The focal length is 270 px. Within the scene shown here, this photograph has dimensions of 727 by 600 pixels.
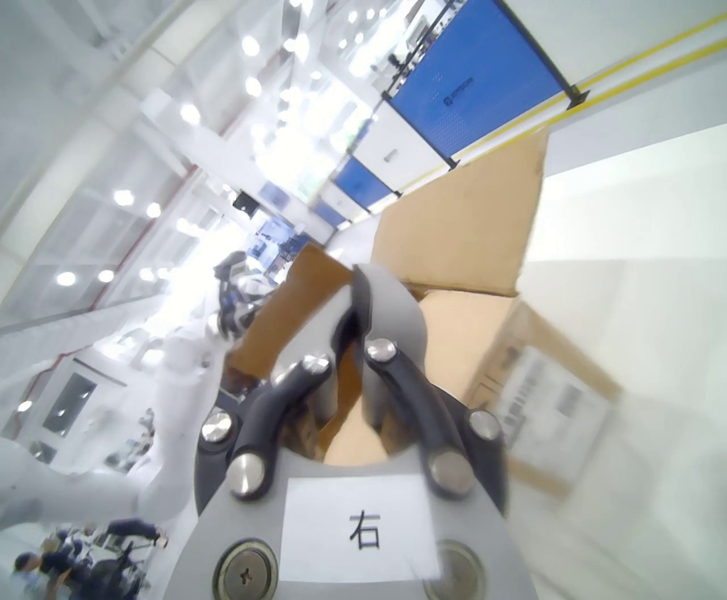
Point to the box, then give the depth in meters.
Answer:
(466,319), 0.208 meters

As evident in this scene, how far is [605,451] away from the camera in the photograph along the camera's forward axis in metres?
0.211

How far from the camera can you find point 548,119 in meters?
2.078

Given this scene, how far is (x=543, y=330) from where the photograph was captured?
18.7 cm

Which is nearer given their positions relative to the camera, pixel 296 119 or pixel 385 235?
pixel 385 235

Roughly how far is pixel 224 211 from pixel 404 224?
6.978 m

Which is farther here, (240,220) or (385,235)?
(240,220)

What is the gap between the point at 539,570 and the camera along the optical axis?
0.659 feet

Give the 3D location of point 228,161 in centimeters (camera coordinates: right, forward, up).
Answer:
(-261.6, 549.7, 266.6)

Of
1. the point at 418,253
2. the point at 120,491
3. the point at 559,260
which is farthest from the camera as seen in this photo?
the point at 120,491

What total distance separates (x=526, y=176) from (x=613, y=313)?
0.194m

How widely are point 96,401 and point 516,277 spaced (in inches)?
298.66

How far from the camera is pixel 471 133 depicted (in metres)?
2.781

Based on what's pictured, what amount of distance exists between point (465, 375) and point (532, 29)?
261.1 centimetres

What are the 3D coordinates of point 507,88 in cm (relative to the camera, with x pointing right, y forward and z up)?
(125.5, 214.9, 168.6)

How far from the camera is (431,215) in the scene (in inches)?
11.45

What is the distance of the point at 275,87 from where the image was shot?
5533mm

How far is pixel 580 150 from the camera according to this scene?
5.233 ft
